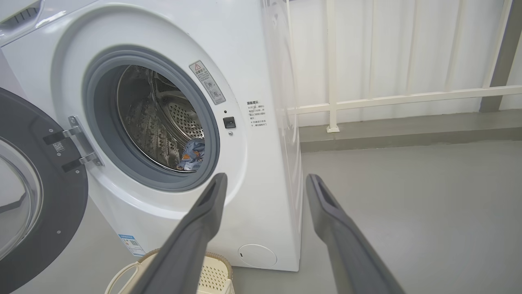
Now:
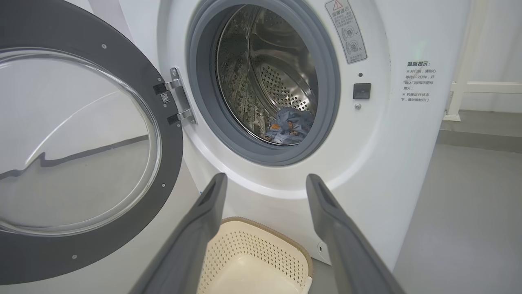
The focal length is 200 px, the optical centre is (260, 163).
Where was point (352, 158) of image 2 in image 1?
[239, 171]
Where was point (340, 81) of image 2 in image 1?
[214, 117]
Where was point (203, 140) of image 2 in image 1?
[112, 180]
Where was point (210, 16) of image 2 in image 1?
[101, 72]
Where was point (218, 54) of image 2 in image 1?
[118, 100]
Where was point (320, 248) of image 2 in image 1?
[241, 254]
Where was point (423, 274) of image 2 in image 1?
[325, 252]
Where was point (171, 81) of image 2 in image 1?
[71, 129]
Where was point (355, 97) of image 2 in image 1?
[226, 127]
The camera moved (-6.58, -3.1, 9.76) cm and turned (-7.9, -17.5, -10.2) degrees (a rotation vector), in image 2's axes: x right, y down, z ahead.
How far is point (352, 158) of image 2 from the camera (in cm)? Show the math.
Match in image 1: (239, 171)
Lens distortion: small
Corrected for the turn = (239, 171) rotated by (7.9, 17.5, 10.2) degrees = (302, 145)
Parallax in x = 302 − 352 = -50 px
Pixels from centre = 302 − 260 = 42 px
Depth = (focal length × move right − pixels from centre × move ahead) / parallax = (200 × (-6.58) − 42 × 9.76) / (-50) = (-1316 − 409.92) / (-50) = -1725.92 / (-50) = 34.5 cm
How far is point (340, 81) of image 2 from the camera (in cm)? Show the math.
Match in image 1: (214, 117)
Lens distortion: small
Corrected for the turn = (214, 117) rotated by (7.9, 17.5, 10.2) degrees = (287, 86)
Parallax in x = 287 − 340 = -53 px
Pixels from centre = 287 − 260 = 27 px
Depth = (focal length × move right − pixels from centre × move ahead) / parallax = (200 × (-6.58) − 27 × 9.76) / (-53) = (-1316 − 263.52) / (-53) = -1579.52 / (-53) = 29.8 cm
